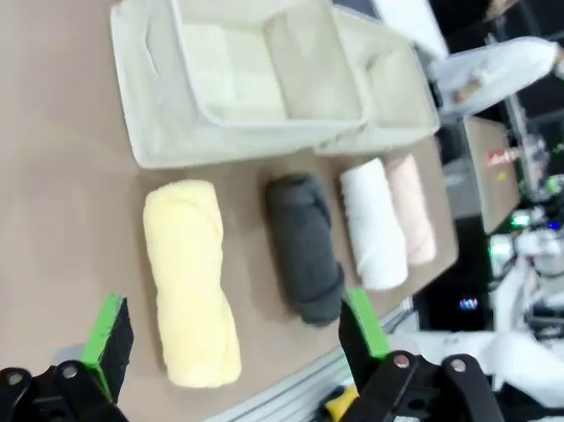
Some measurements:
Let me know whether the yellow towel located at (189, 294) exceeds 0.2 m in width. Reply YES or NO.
NO
